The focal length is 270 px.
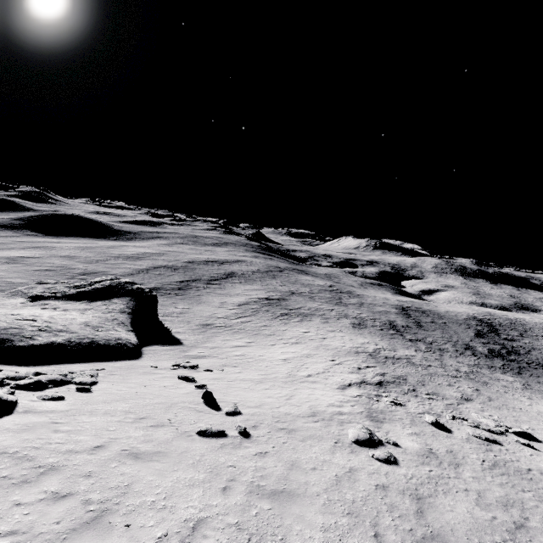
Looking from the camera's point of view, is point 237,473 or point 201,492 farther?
point 237,473

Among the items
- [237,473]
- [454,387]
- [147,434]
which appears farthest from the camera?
[454,387]

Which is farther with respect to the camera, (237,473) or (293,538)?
(237,473)

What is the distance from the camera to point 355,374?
938 inches

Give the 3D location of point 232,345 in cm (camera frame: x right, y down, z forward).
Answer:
(-428, 806, 2948)

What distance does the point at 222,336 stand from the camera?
33.6 metres

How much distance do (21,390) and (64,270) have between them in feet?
185

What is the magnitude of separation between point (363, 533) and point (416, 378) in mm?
21332

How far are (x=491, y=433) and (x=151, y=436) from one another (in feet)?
60.9

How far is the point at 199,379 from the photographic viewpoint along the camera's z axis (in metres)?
17.9

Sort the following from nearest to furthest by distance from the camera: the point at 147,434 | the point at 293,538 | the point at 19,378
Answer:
the point at 293,538 → the point at 147,434 → the point at 19,378

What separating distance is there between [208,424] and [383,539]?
7019 mm

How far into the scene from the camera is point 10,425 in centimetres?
873

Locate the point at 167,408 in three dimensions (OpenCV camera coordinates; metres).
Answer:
(-4.72, 6.23, 12.34)

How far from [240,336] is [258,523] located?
90.5 ft

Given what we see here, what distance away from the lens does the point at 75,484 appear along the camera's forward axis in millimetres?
6723

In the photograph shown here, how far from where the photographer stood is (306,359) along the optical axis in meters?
26.3

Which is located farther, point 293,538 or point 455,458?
point 455,458

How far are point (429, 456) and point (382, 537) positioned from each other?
20.9ft

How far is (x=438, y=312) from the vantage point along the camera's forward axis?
6456 centimetres

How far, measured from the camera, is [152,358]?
22984 mm

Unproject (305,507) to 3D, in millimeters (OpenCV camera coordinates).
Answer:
(956, 6575, 7555)

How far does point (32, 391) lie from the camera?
12258mm
